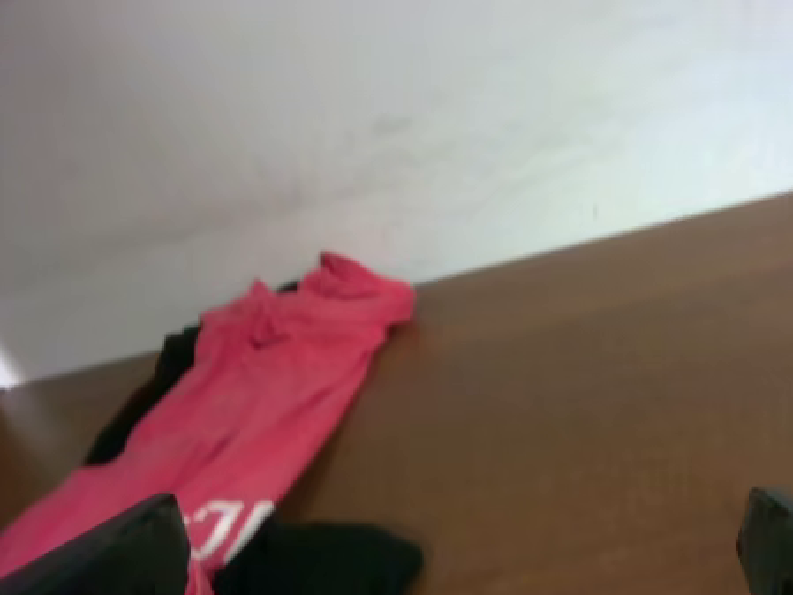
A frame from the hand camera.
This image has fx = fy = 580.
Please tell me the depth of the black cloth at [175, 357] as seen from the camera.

57.2 cm.

